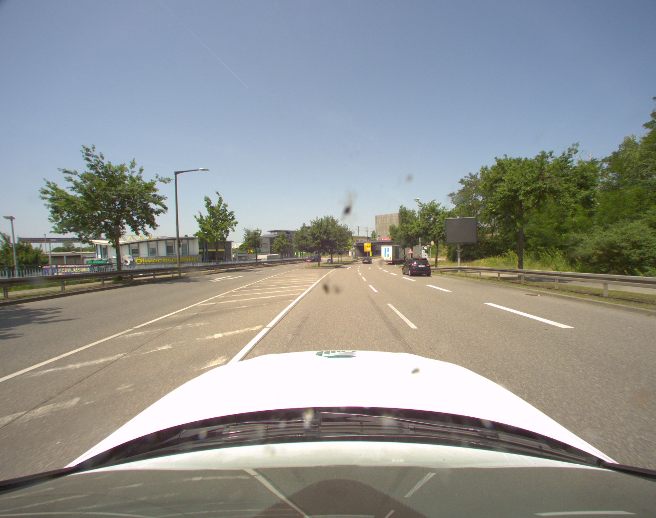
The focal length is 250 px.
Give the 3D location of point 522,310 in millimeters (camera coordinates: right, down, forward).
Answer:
(5414, 1498, 7003)

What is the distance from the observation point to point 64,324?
19.5 ft

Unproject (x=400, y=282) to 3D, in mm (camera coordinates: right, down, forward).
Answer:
(4377, 1590, 15796)

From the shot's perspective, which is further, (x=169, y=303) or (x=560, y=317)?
(x=169, y=303)

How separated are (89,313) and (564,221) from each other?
1192 inches

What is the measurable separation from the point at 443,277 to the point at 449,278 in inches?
37.9

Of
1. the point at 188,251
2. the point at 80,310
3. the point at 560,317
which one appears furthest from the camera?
the point at 188,251

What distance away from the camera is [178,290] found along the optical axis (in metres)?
12.1

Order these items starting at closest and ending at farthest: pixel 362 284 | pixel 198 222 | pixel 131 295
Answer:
pixel 131 295, pixel 362 284, pixel 198 222

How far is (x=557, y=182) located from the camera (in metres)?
11.2

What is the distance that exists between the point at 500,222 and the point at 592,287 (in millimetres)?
5060

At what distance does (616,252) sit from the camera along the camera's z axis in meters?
13.5

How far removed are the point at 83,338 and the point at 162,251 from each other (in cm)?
4078

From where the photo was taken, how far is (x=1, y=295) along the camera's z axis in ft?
35.0

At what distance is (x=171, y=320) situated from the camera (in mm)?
6329

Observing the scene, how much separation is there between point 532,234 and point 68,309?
32.7 meters

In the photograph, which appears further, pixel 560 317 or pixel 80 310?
pixel 80 310

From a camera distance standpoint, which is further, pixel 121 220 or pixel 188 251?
pixel 188 251

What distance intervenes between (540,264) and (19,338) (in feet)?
99.2

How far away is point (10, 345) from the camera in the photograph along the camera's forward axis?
14.7 ft

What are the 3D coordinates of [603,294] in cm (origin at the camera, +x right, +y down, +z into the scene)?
(939, 124, 849)

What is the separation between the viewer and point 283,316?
6.57 metres

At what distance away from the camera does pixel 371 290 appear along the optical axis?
468 inches
